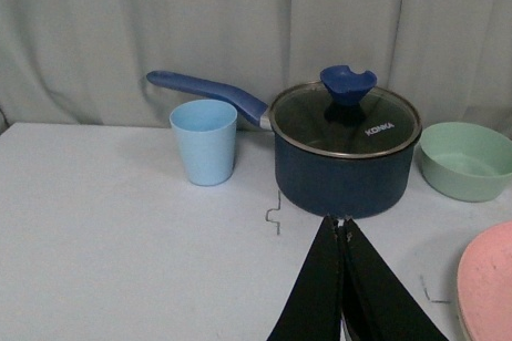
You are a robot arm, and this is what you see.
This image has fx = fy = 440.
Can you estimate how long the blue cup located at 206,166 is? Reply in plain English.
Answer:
At its longest, the blue cup located at 206,166 measures roughly 10.3 cm.
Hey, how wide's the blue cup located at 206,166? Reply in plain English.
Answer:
The blue cup located at 206,166 measures 6.4 cm across.
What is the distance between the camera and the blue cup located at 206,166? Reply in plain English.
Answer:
The blue cup located at 206,166 appears at a camera distance of 51.4 cm.
